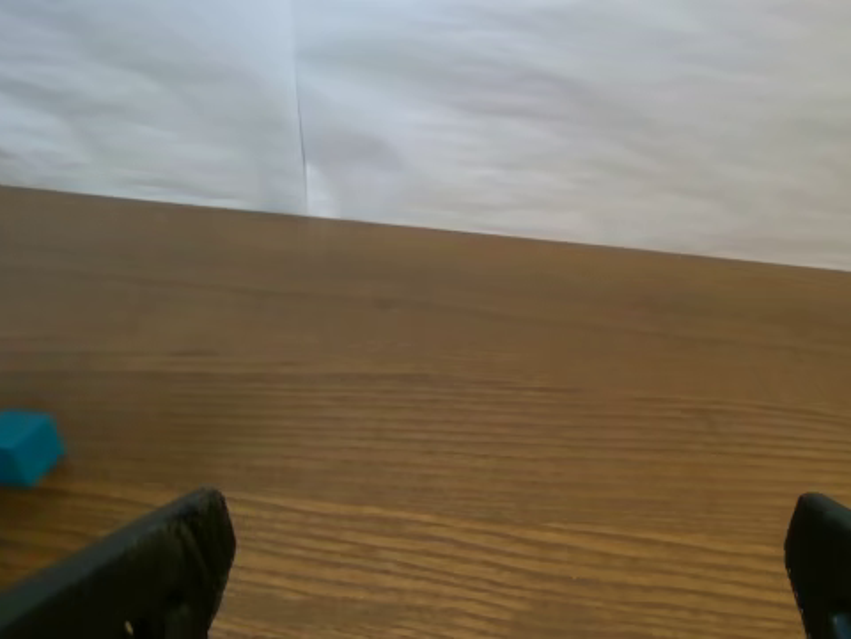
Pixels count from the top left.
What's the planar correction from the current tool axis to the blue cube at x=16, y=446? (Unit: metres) 0.251 left, 0.118 down
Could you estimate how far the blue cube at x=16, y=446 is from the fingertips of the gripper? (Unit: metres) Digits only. 0.315
